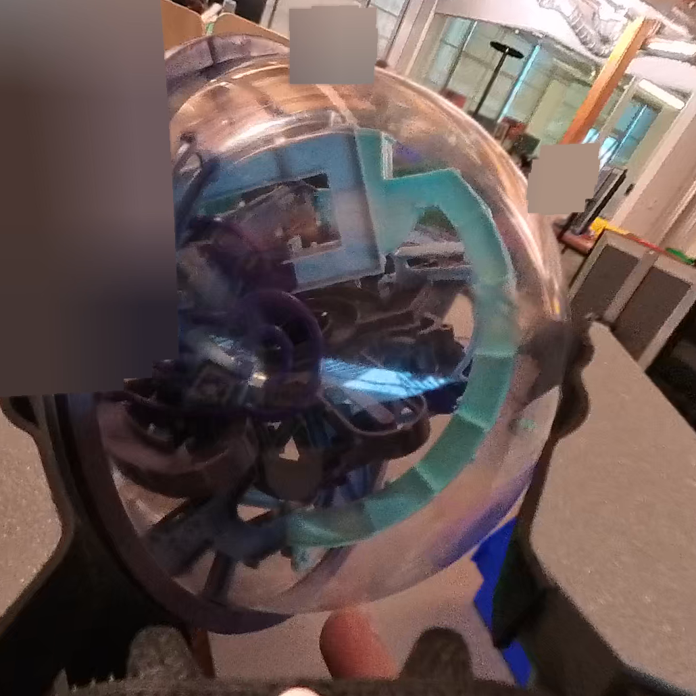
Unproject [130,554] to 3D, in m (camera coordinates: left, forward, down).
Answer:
(0.046, 0.110, 0.043)

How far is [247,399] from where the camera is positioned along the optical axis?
11.6cm

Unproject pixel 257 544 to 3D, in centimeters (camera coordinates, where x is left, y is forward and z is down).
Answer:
(2.1, 11.9, 4.3)

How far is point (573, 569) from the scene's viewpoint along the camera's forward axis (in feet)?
0.234

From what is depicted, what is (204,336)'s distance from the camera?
113 millimetres

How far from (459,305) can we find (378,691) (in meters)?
0.089

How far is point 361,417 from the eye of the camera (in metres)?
0.122

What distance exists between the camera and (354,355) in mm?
121

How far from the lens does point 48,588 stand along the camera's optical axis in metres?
0.062

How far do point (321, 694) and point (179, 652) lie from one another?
0.017 metres

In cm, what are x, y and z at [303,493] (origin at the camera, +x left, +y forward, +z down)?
(1.1, 12.0, 3.2)

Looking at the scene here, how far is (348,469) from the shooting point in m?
0.122

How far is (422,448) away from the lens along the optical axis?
0.410 feet

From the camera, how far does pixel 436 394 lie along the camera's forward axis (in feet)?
0.412
